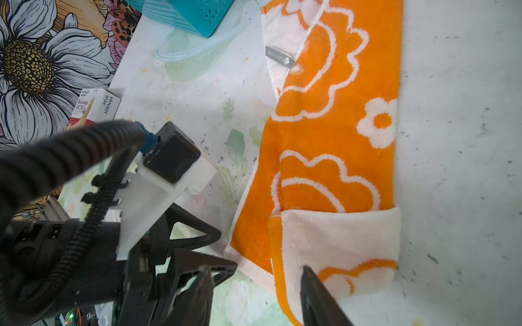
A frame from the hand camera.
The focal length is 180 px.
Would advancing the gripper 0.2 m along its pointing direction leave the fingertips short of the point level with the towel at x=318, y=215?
no

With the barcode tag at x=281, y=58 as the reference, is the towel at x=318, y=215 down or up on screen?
down

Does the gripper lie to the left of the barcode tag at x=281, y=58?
yes

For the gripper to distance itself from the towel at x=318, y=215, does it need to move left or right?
left

